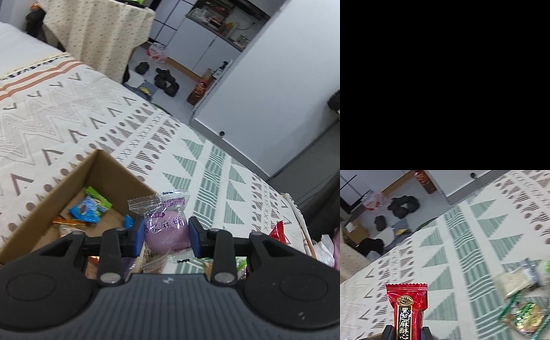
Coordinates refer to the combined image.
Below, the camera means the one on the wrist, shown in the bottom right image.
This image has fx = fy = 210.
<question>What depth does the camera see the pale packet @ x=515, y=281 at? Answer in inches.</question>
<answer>13.2 in.</answer>
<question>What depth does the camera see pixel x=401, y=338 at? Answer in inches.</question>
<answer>4.8 in.</answer>
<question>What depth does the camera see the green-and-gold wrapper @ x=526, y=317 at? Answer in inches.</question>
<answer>11.1 in.</answer>
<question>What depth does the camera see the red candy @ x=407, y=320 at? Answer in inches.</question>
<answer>5.1 in.</answer>
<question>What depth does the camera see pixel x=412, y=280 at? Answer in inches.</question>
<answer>20.5 in.</answer>
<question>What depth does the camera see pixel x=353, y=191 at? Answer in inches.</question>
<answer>117.2 in.</answer>
